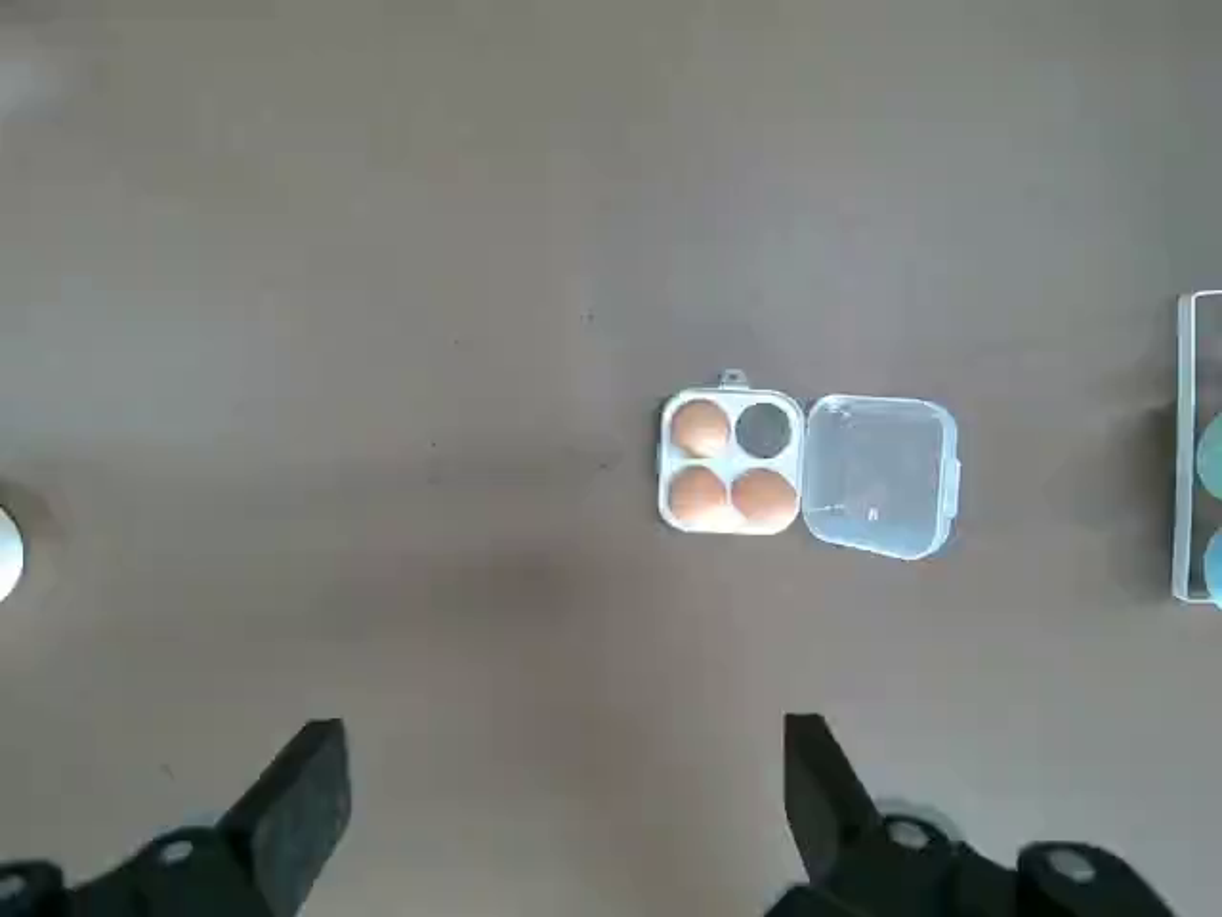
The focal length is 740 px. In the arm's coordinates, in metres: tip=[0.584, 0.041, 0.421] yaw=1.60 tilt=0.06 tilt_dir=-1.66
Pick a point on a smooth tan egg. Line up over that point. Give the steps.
Smooth tan egg: at (697, 501)
Going straight down, the gripper lands at: (634, 473)
Offset right in the image ≈ 0.046 m
Offset up in the image ≈ -0.015 m
Image right, in the arm's axes = (cos(yaw), sin(yaw)) = (cos(1.60), sin(1.60)) = (-0.029, 1.000)
Image up, in the arm's axes = (-sin(yaw), cos(yaw)) = (-1.000, -0.029)
Move = offset right * image right + offset up * image up = 0.046 * (-0.029, 1.000) + (-0.015) * (-1.000, -0.029) = (0.014, 0.046) m
Goal = tip + move = (0.584, 0.041) + (0.014, 0.046) = (0.598, 0.087) m
Length of the move = sqrt(0.014^2 + 0.046^2) = 0.048 m
Lined up to begin with (within 0.02 m)? 0.048 >= 0.02, so no
